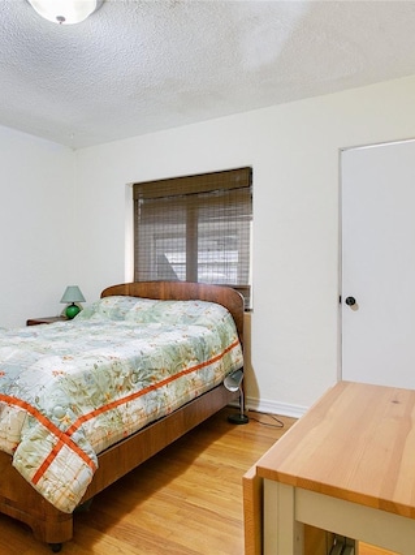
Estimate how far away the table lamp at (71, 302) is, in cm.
394.4
